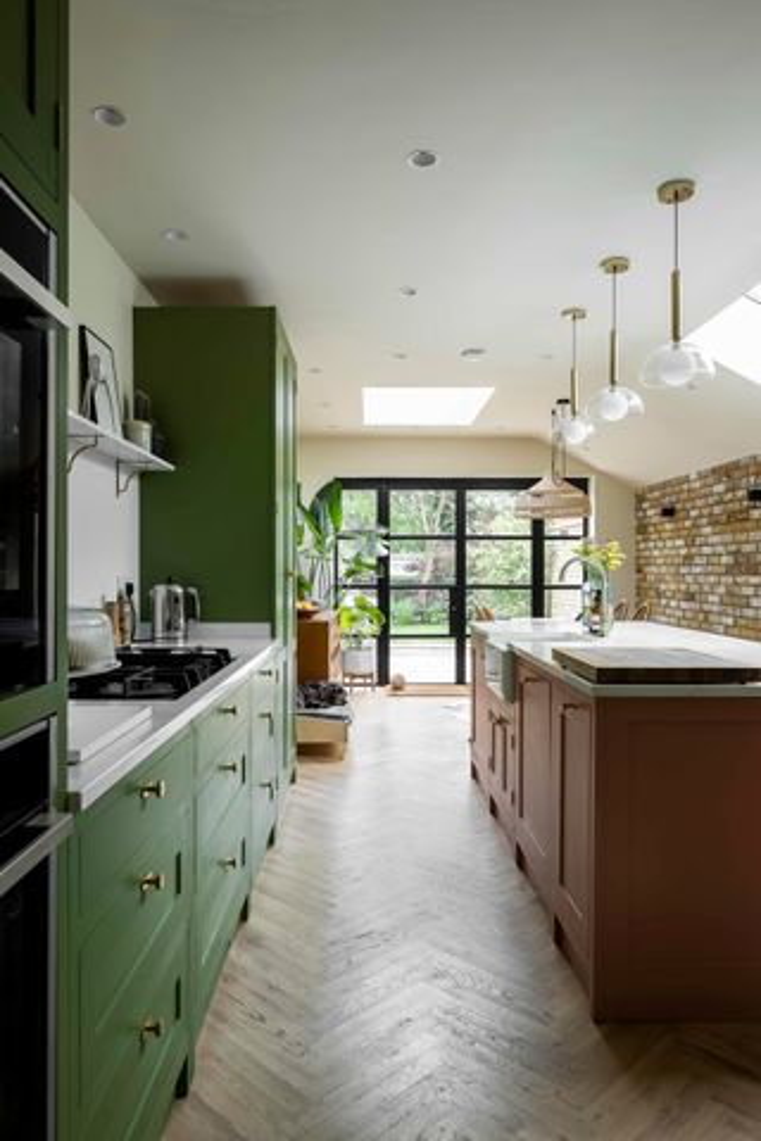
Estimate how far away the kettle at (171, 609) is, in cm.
310.4
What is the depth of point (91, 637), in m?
2.193
